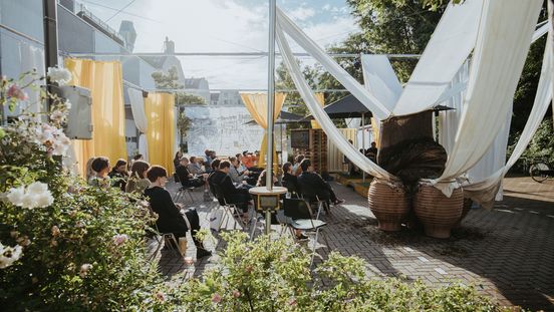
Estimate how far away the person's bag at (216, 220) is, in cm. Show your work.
Edge pixels: (219, 206), (214, 231)
Actual size ≈ 41.9 cm
Apparent size = √((219 - 214)² + (231 - 206)²) = 25 px
Focal length ≈ 320 px
Depth = focal length × actual size / apparent size = 320 × 41.9 / 25 = 536.3 cm
